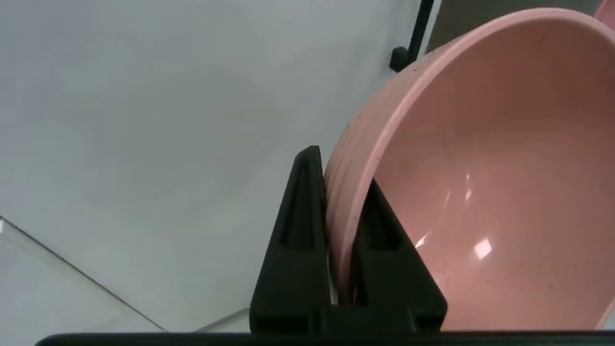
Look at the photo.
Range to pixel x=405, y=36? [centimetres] It's about 30.2 cm away.
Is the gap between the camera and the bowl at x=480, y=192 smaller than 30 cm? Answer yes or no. yes
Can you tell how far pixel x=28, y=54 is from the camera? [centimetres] Roughly 17.9 cm.
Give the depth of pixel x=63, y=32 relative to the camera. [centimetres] Roughly 17.9 cm from the viewpoint.
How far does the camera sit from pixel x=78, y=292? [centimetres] Looks like 33.9 cm.
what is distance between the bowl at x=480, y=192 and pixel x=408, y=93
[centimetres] approx 11.3 cm
